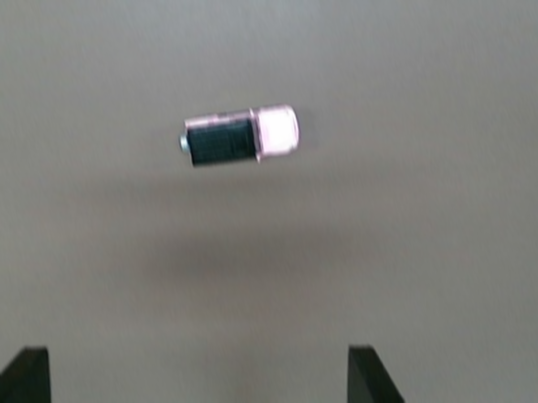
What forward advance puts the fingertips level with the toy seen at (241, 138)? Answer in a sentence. In the pointing direction, the distance still to close between the jaws and the toy seen at (241, 138) is 15.5 inches.
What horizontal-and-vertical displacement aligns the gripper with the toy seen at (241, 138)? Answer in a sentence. Relative to where the gripper currently aims, the toy seen at (241, 138) lies 0.8 inches right and 2.2 inches up.
